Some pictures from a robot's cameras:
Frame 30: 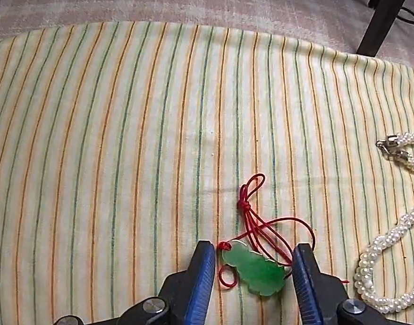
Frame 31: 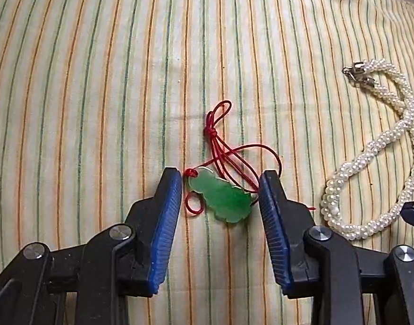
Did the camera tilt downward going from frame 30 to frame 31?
yes

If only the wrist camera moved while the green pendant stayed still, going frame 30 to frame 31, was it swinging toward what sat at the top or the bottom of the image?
the bottom

